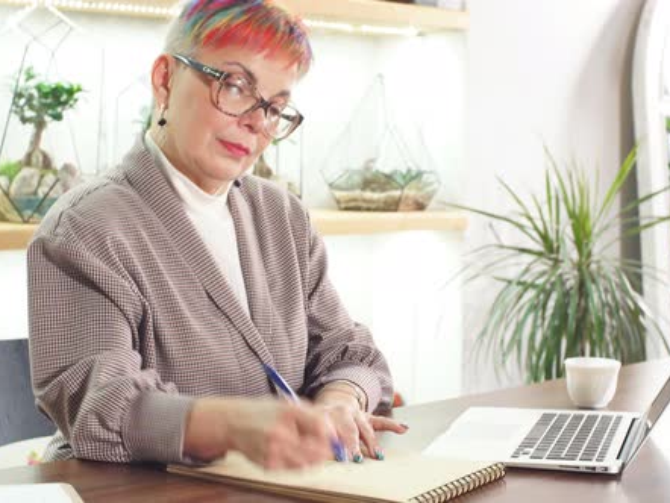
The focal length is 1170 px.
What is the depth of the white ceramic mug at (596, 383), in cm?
200.4
